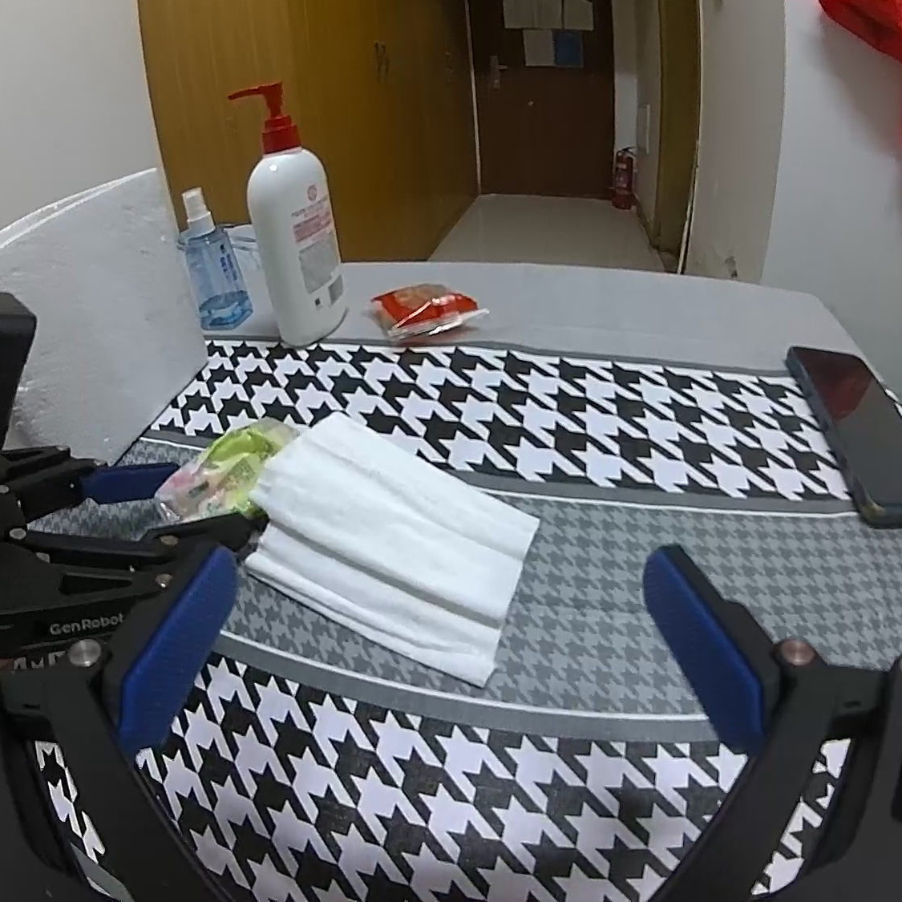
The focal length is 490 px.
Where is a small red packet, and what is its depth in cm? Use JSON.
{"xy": [422, 309], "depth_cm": 34.0}
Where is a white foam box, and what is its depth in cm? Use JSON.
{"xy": [97, 263], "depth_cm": 23.7}
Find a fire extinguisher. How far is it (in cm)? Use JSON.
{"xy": [627, 165], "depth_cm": 301.5}
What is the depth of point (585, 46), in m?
2.68
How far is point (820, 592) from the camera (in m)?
0.16
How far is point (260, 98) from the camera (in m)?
1.17
